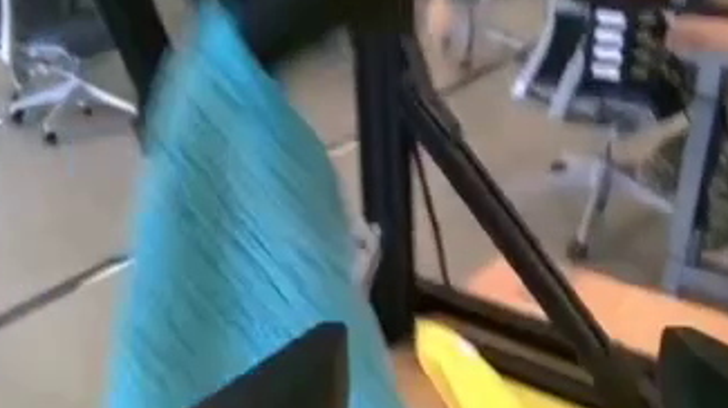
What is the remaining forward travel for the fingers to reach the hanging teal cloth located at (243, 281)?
The hanging teal cloth located at (243, 281) is 3.2cm ahead.
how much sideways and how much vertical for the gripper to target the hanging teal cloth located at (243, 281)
Jog 4.6cm to the left and 0.3cm up.
